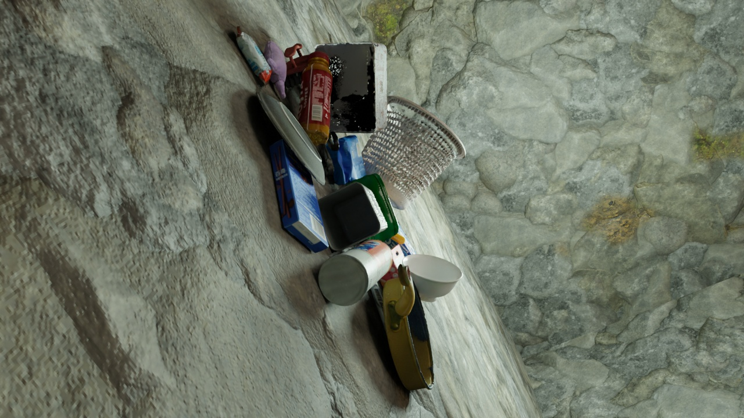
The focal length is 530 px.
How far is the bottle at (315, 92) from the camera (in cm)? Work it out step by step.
Edges: (321, 52), (314, 145)
Physical span ≈ 17.1 cm
Span in the image = sqrt((321 - 314)^2 + (145 - 52)^2) = 93 px
Depth = focal length * physical span / span in the image = 530 * 17.1 / 93 = 97.5 cm
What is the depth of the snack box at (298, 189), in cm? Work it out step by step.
Edges: (282, 140), (309, 250)
Physical span ≈ 16.5 cm
Span in the image = sqrt((309 - 282)^2 + (250 - 140)^2) = 113 px
Depth = focal length * physical span / span in the image = 530 * 16.5 / 113 = 77.4 cm
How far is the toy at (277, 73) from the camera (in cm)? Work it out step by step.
Edges: (271, 40), (284, 98)
Physical span ≈ 10.7 cm
Span in the image = sqrt((284 - 271)^2 + (98 - 40)^2) = 59 px
Depth = focal length * physical span / span in the image = 530 * 10.7 / 59 = 96.1 cm
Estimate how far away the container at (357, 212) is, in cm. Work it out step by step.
Edges: (324, 228), (378, 203)
Physical span ≈ 9.9 cm
Span in the image = sqrt((378 - 324)^2 + (228 - 203)^2) = 60 px
Depth = focal length * physical span / span in the image = 530 * 9.9 / 60 = 87.5 cm
